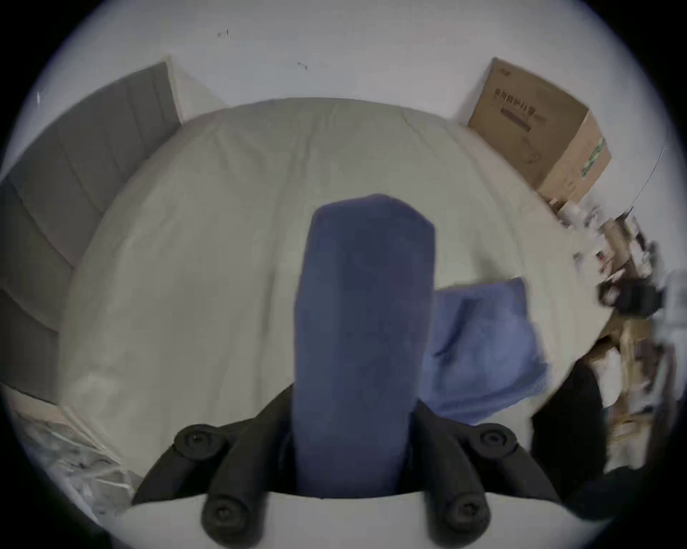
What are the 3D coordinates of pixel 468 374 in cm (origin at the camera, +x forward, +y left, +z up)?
(18.6, -14.2, -11.3)

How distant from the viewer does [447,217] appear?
332 mm

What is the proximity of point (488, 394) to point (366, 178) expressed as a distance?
39.2 cm

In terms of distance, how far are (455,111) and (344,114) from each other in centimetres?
73.3

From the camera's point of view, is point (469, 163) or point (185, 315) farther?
point (469, 163)

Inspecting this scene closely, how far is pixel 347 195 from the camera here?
322mm

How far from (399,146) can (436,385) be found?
53.5 centimetres

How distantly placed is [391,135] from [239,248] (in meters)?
0.519

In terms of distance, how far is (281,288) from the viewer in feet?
0.750

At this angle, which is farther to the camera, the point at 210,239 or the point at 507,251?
the point at 507,251

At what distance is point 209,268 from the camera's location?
0.748 feet

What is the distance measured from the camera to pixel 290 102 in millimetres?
615

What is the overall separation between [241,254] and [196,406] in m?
0.193

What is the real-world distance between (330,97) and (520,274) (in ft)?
3.199

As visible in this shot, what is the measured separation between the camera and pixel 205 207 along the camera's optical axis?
28.0cm

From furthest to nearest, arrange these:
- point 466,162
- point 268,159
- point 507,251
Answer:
point 466,162
point 268,159
point 507,251

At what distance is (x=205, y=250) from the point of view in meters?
0.241

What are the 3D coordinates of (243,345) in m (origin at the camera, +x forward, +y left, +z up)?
(0.191, 0.106, -0.074)

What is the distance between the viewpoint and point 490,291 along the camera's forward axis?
243 millimetres

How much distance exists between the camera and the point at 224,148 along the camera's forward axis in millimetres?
385

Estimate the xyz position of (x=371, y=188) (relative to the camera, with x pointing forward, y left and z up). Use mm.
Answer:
(339, -49, 154)

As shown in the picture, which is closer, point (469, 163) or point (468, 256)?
point (468, 256)

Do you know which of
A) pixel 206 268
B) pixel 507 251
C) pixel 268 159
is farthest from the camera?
pixel 268 159
